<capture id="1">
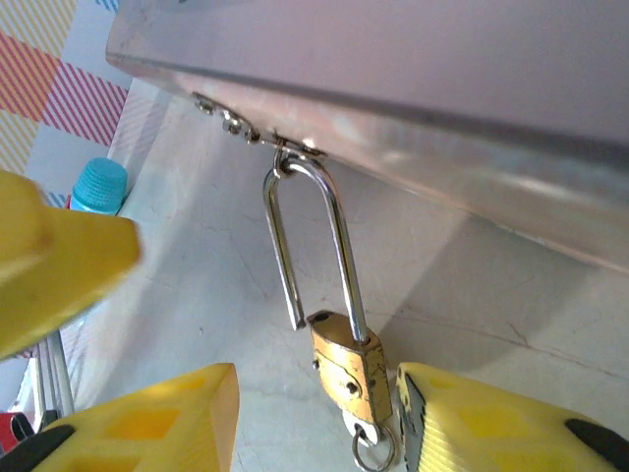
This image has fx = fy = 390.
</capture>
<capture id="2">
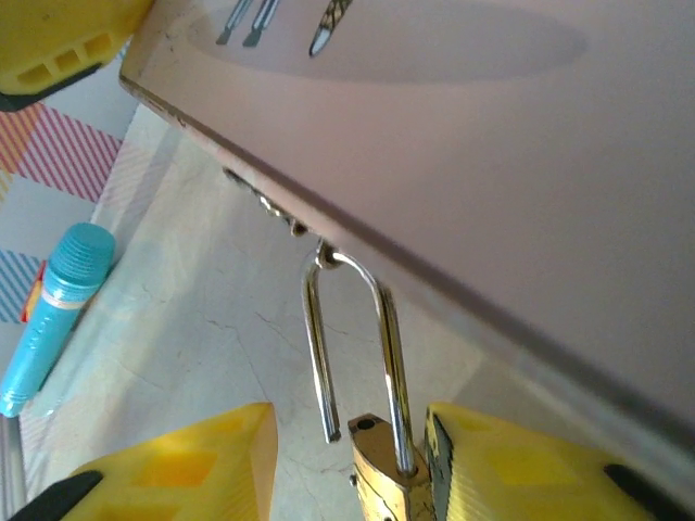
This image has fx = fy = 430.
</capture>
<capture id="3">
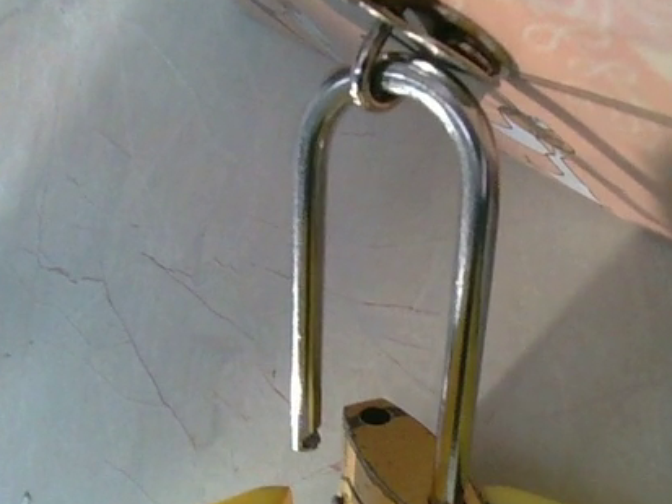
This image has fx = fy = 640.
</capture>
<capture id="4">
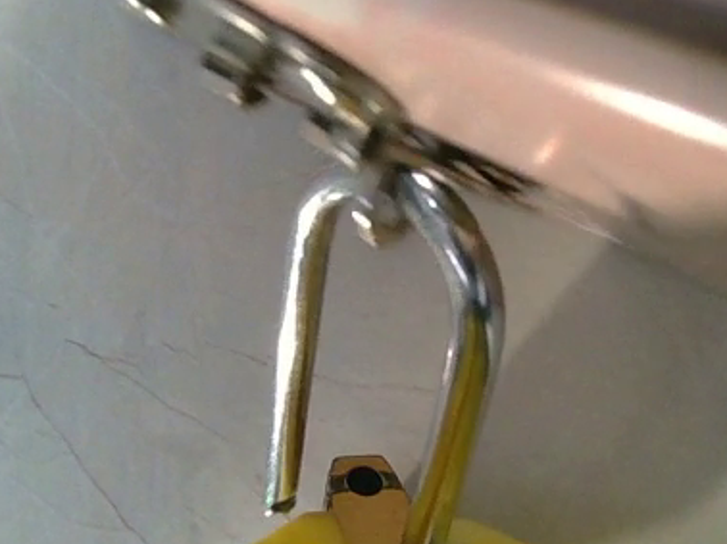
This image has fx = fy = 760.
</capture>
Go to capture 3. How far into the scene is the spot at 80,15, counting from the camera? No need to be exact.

approx. 23 centimetres

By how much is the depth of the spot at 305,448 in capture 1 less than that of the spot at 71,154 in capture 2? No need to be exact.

37 centimetres

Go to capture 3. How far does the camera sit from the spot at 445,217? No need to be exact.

approx. 12 centimetres

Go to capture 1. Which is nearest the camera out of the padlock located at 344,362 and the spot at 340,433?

the padlock located at 344,362

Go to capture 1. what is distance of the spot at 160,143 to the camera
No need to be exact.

approx. 35 centimetres

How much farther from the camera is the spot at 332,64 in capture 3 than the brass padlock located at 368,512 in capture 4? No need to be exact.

6 centimetres

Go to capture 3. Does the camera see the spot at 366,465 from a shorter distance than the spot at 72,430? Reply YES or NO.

YES

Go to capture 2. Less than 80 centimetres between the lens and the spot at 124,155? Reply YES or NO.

YES

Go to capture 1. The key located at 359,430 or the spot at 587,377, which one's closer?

the spot at 587,377

